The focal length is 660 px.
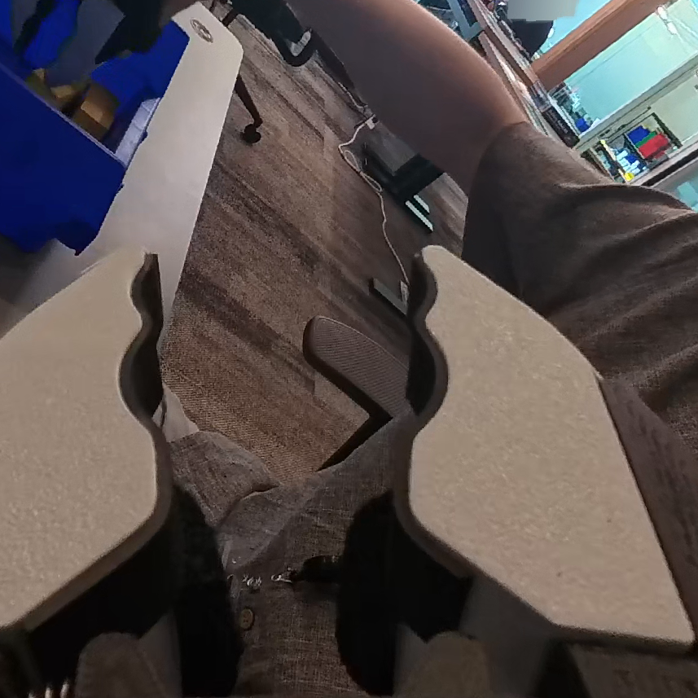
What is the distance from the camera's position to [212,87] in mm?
709

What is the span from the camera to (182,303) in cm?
165.5

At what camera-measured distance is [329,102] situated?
3.52 meters

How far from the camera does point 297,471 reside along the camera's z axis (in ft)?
5.54

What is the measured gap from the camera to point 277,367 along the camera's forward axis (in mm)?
1848

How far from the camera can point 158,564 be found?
7.2 cm

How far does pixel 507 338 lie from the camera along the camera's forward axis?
0.10m

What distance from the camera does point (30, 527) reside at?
0.228 ft
